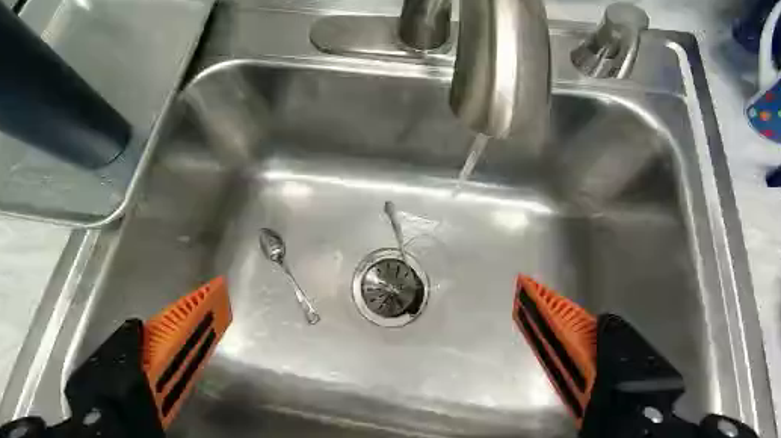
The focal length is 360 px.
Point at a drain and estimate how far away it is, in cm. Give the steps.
Pixel: (390, 286)
Endpoints: (362, 260), (417, 315)
Apparent span = sqrt((417 - 362)**2 + (315 - 260)**2) = 78 px
Physical span ~ 11.1 cm
Depth = focal length * physical span / apparent span = 360 * 11.1 / 78 = 51.2 cm
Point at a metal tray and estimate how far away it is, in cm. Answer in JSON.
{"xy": [124, 24], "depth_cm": 44.3}
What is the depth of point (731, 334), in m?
0.298
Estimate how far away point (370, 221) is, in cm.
56.2
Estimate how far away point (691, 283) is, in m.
0.320
